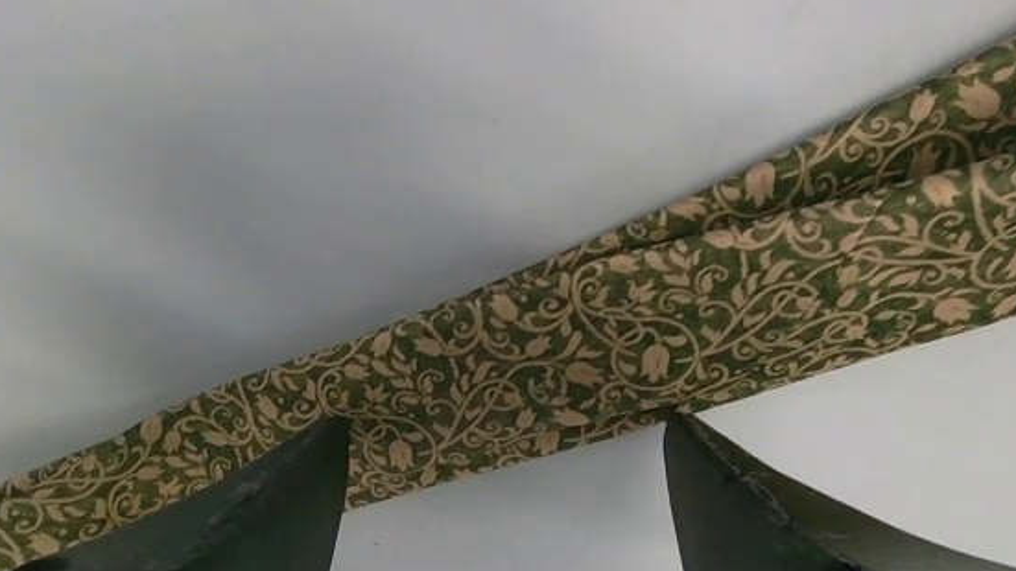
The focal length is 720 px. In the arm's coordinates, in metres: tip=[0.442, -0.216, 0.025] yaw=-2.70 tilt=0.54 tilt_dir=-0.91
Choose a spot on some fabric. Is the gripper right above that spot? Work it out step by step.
Fabric: at (926, 220)
Where the gripper would land: (499, 423)
Error right in the image: about 0.073 m
Error up in the image: about 0.045 m
Image right, in the arm's axes = (cos(yaw), sin(yaw)) = (cos(-2.70), sin(-2.70)) = (-0.904, -0.427)
Image up, in the arm's axes = (-sin(yaw), cos(yaw)) = (0.427, -0.904)
Move = error right * image right + error up * image up = 0.073 * (-0.904, -0.427) + 0.045 * (0.427, -0.904) = (-0.047, -0.072) m
New position = tip + move = (0.442, -0.216) + (-0.047, -0.072) = (0.395, -0.288) m
Length of the move = sqrt((-0.047)^2 + (-0.072)^2) = 0.086 m
Lined up (within 0.02 m)? 0.086 >= 0.02, so no
